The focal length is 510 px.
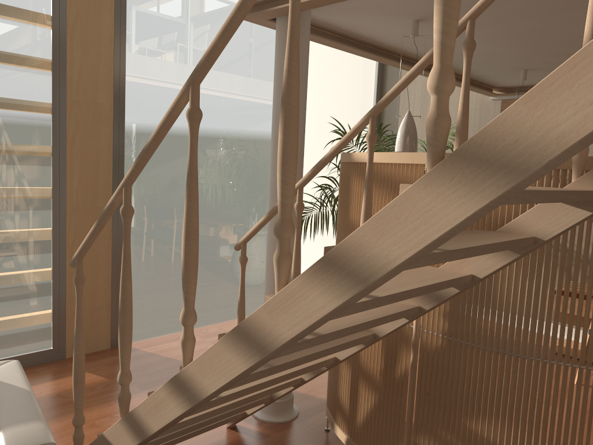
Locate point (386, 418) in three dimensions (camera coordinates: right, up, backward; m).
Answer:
(0.43, -0.94, -2.46)

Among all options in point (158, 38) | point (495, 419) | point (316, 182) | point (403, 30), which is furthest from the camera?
point (316, 182)

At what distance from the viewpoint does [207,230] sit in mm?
4802

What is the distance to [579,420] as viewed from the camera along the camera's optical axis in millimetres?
3356

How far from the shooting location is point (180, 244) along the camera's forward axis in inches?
182

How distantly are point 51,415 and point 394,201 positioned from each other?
288 centimetres

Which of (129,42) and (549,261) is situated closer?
(549,261)

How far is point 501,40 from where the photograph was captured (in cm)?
349

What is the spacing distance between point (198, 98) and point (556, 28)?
2590 millimetres

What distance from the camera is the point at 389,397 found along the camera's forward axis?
2.43m

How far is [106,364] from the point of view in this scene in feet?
12.7

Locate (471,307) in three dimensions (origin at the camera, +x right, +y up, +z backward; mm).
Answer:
(724, -351, -2123)

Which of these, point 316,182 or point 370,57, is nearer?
point 370,57

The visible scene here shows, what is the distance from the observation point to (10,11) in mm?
3439

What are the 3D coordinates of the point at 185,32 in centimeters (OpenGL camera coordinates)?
(-96, 163, -441)

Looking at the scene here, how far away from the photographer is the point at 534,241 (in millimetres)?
1761

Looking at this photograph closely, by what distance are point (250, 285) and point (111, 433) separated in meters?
3.26

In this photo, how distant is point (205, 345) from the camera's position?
440 cm

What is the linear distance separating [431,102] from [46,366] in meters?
3.73

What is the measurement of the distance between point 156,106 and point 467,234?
3266 mm

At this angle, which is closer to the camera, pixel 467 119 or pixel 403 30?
pixel 467 119

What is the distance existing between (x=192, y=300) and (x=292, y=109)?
72 cm

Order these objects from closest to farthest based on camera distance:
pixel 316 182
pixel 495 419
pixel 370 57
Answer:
1. pixel 495 419
2. pixel 370 57
3. pixel 316 182
